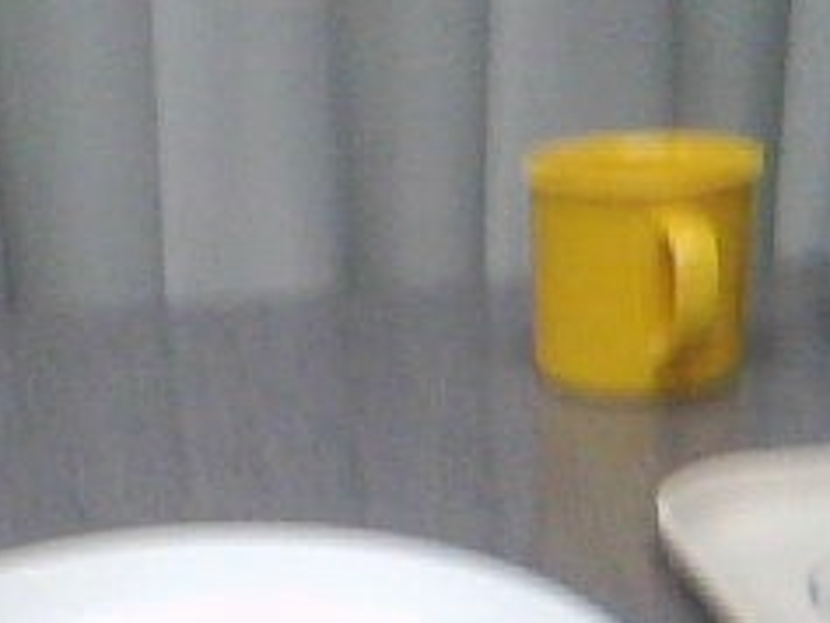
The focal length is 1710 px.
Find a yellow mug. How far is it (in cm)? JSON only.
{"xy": [639, 215], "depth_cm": 54.2}
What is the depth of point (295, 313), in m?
0.713
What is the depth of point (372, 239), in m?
0.748
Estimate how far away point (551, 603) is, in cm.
36.4
